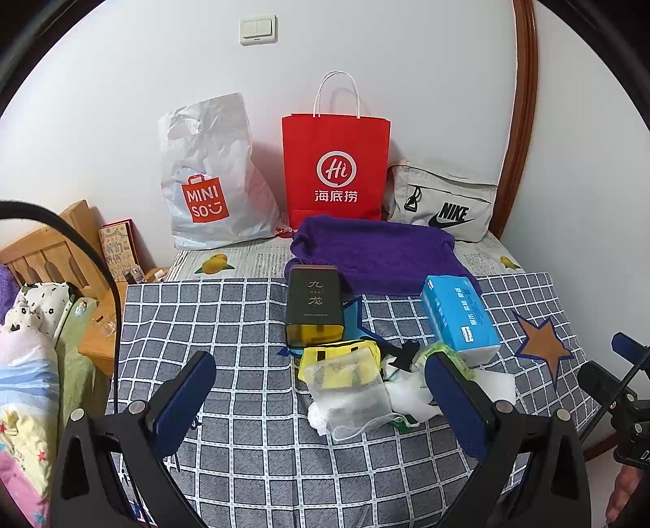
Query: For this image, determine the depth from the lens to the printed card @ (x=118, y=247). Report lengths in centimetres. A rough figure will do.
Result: I'd estimate 64 centimetres.
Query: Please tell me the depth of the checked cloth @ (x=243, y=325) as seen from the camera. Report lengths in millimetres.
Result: About 381 millimetres from the camera.
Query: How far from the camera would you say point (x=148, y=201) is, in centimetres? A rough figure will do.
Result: It's about 62 centimetres away.
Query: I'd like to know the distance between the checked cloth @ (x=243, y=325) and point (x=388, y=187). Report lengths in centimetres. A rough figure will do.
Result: The distance is about 47 centimetres.
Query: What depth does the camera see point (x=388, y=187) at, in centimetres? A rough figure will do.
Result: Approximately 59 centimetres.
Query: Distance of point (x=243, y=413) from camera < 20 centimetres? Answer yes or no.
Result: no
